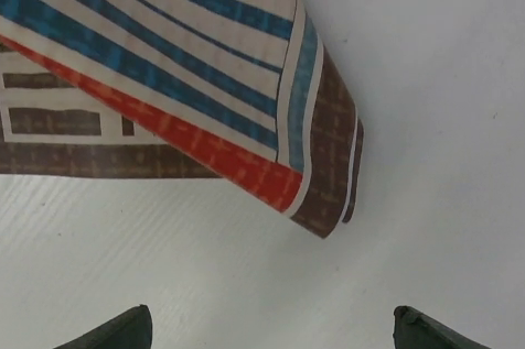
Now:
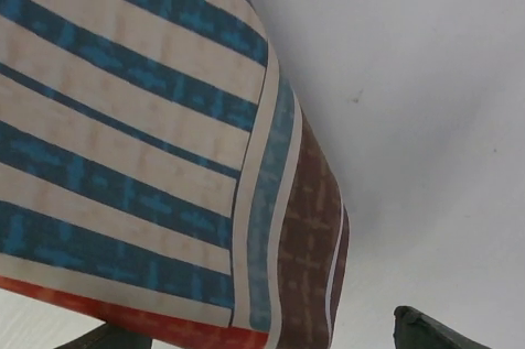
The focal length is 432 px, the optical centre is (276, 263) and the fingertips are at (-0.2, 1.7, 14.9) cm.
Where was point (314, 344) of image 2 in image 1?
[336, 191]
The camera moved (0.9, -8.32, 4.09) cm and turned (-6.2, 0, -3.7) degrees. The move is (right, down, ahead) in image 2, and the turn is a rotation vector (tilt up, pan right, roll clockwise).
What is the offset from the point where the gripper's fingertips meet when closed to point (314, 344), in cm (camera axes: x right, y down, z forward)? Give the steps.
In image 1: (336, 191)
Lens distortion: small
Corrected for the turn = (336, 191) rotated by (6.2, 0, 3.7) degrees = (344, 146)
Shift in y = 146 - 344 = -198 px
Pixels from centre = 146 - 263 = -117 px
Depth = (focal length × move down - pixels from centre × move ahead) / shift = (432 × (-8.32) - (-117) × 4.09) / (-198) = (-3594.24 - (-478.53)) / (-198) = -3115.71 / (-198) = 15.7 cm
Right of the camera = (x - centre x) × depth / focal length = (314 - 276) × 15.7 / 432 = 1.4 cm
Down from the camera = (y - centre y) × depth / focal length = (344 - 263) × 15.7 / 432 = 2.9 cm
Offset = (right, down, depth) - fingertips = (1.4, 2.9, 15.7) - (-0.2, 1.7, 14.9) = (1.6, 1.2, 0.8) cm
Would the fingertips close on that exact spot? maybe
